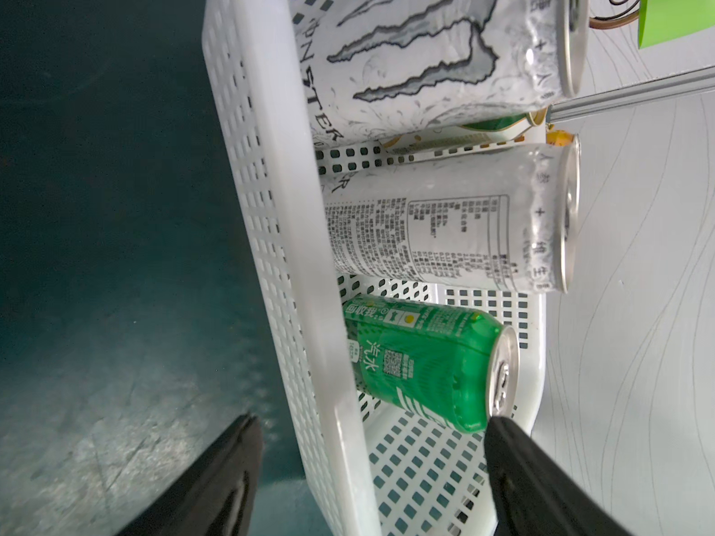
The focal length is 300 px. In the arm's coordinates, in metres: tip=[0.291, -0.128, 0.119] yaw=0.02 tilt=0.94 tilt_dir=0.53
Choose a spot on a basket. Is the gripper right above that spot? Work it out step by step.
Basket: pixel (395, 471)
Where the gripper would land: (223, 353)
Offset right in the picture ~ 0.106 m
Offset up in the picture ~ -0.106 m
Picture right, in the arm's axes = (cos(yaw), sin(yaw)) = (cos(0.02), sin(0.02)) = (1.000, 0.020)
Picture up, in the arm's axes = (-sin(yaw), cos(yaw)) = (-0.020, 1.000)
Move = offset right * picture right + offset up * picture up = 0.106 * (1.000, 0.020) + (-0.106) * (-0.020, 1.000) = (0.108, -0.104) m
Goal = tip + move = (0.291, -0.128) + (0.108, -0.104) = (0.399, -0.232) m
Length of the move = sqrt(0.108**2 + (-0.104)**2) = 0.150 m
Lined up (within 0.02 m)? 0.150 >= 0.02, so no
